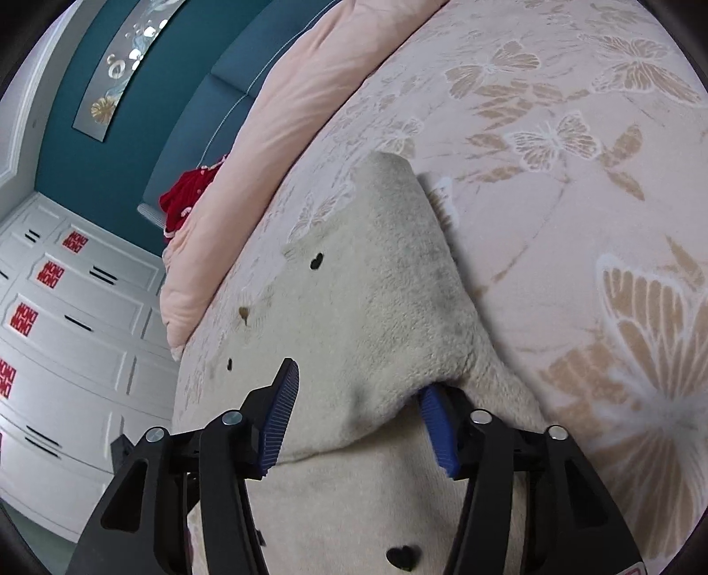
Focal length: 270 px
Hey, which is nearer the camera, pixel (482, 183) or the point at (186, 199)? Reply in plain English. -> Closer: pixel (482, 183)
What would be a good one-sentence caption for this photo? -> A two-fingered gripper reaches toward a pale, fuzzy garment lying on a bed.
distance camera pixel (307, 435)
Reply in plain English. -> Approximately 16.8 cm.
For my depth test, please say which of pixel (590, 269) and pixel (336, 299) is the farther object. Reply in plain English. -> It's pixel (336, 299).
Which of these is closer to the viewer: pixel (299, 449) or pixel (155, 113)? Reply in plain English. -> Pixel (299, 449) is closer.
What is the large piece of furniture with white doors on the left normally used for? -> Storing clothes and belongings
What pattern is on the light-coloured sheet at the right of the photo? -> The sheet is printed with tan and white butterflies and leaves.
